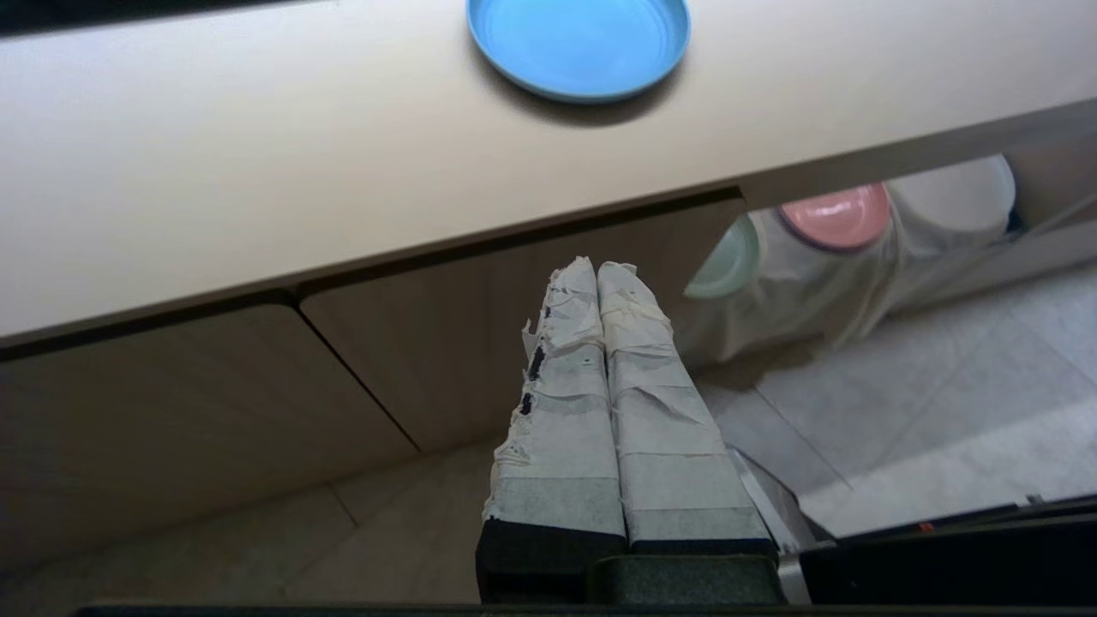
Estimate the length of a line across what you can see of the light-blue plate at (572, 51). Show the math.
Physical span ≈ 17.6 cm
Edge pixels: (482, 51), (683, 51)
Span in pixels = 683 - 482 = 201 px
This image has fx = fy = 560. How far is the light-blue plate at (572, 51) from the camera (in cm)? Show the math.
Depth = focal length · physical span / span in pixels = 560 · 17.6 / 201 = 49.0 cm
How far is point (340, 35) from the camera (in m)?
0.49
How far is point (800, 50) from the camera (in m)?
0.53
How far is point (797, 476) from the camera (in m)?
1.28
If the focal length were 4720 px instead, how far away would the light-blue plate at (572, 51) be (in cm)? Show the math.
Depth = focal length · physical span / span in pixels = 4720 · 17.6 / 201 = 413.3 cm
